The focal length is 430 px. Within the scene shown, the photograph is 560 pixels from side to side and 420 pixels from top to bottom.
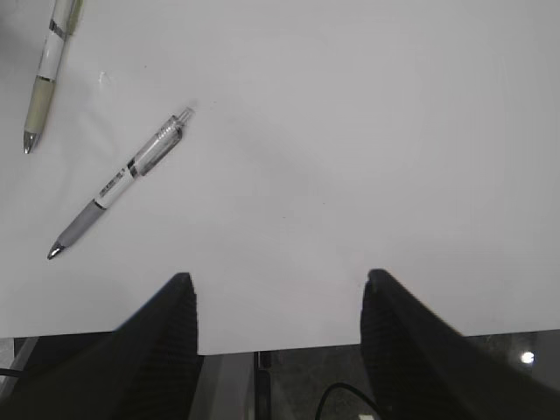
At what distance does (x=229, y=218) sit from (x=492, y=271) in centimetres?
21.1

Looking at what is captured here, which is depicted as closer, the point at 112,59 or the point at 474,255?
the point at 112,59

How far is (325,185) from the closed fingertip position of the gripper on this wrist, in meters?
0.214

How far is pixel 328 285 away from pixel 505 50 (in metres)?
0.224

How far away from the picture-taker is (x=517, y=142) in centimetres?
33.4

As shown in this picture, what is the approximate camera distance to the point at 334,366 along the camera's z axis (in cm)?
110.8

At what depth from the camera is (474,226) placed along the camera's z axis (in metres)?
0.339

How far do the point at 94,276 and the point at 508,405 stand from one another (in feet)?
1.046

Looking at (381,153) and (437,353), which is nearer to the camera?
(437,353)

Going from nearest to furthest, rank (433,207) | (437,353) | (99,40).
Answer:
(437,353) → (99,40) → (433,207)

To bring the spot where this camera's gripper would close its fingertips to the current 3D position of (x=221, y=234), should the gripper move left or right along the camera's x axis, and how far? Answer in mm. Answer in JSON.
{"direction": "left", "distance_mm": 45}

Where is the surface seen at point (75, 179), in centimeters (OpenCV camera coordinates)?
(-15.2, -1.0, 31.9)

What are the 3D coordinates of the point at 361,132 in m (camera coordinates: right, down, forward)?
(0.061, -0.046, 0.327)

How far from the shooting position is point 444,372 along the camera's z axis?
72mm

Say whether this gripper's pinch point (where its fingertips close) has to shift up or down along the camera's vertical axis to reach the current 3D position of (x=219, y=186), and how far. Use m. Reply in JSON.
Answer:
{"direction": "up", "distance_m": 0.030}

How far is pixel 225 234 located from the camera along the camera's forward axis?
329mm

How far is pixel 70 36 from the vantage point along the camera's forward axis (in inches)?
12.21

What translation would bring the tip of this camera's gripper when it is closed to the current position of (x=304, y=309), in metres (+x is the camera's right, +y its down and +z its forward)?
(0.019, 0.066, 0.217)

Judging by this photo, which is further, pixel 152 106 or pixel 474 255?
pixel 474 255

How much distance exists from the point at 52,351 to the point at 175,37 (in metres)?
0.276

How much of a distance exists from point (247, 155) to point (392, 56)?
0.432 feet

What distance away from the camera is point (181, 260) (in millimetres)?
329

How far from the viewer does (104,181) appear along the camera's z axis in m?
0.320

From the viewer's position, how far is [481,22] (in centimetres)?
32.4

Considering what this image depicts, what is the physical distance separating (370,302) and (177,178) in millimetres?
240

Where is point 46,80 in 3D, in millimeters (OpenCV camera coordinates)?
(-164, -79, 303)

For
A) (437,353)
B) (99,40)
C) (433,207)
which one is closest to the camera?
(437,353)
